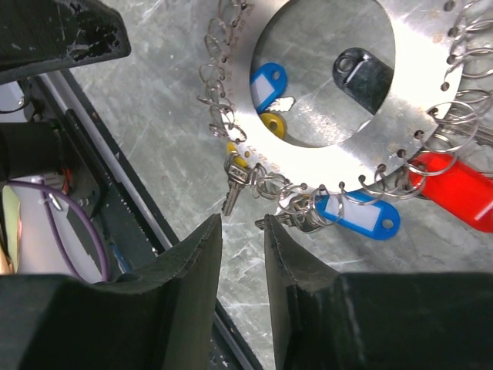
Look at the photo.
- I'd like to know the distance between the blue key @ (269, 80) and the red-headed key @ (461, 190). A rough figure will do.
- 0.12 m
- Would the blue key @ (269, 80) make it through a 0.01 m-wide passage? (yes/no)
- no
